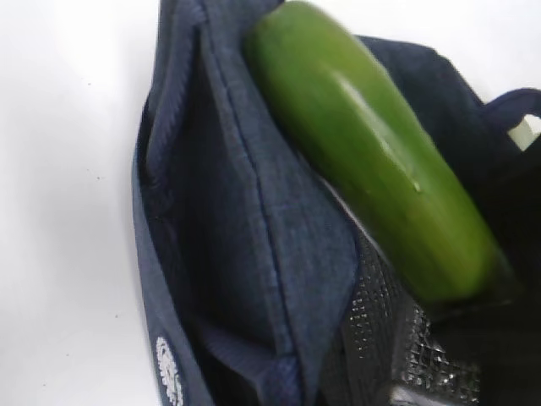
1. From where this photo was taken, how far away is the point at (74, 171)? I need it in cm.
17.0 cm.
2. Along the viewing direction, how far away is the point at (56, 76)? I need it in cm.
17.4 cm.
3. Is the point at (69, 115) at less than 7 cm from the camera? Write 1 for yes and 0 for no.
0
